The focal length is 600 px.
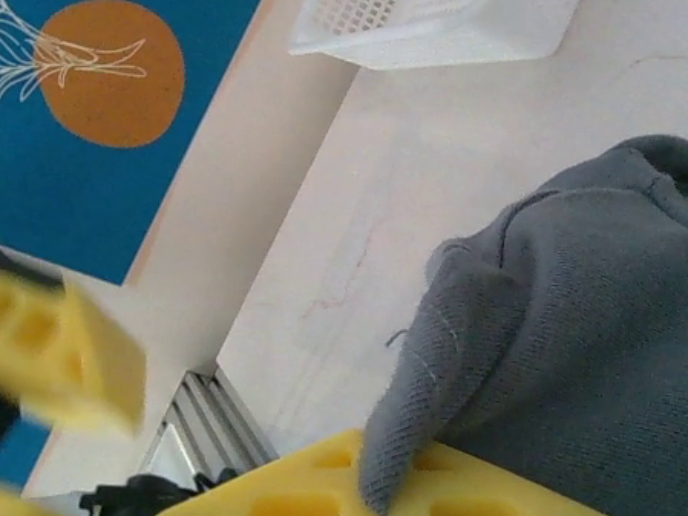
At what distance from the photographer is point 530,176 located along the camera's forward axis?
43.5cm

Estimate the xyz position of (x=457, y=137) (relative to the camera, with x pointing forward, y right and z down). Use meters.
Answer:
(0.524, 0.100, -0.107)

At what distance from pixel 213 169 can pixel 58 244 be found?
0.19 m

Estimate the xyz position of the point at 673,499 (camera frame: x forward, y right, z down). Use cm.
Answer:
(9.9, 5.6, 4.1)

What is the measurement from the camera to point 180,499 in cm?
48.3

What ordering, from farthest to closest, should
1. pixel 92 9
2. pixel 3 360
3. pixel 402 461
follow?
pixel 92 9 → pixel 3 360 → pixel 402 461

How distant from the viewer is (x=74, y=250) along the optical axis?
0.70m

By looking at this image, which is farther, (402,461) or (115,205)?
(115,205)

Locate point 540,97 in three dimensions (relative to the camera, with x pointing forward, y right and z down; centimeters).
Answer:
(45.8, 15.3, -12.5)

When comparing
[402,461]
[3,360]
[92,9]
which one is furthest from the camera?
[92,9]

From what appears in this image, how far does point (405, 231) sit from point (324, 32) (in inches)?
10.84

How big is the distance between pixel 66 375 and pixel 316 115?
67.9 cm

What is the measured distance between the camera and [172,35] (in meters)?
0.69

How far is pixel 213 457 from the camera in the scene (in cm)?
66.6

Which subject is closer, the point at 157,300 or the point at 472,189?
the point at 472,189

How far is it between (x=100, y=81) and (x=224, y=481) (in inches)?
17.63

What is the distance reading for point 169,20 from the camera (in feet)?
2.25

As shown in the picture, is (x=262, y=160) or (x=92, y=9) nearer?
(x=92, y=9)

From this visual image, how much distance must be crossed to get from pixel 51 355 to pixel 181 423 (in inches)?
26.00

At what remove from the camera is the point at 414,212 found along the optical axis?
536 mm

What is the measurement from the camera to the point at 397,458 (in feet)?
0.24

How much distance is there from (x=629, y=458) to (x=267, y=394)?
54.9 cm

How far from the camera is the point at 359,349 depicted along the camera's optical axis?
1.723 feet
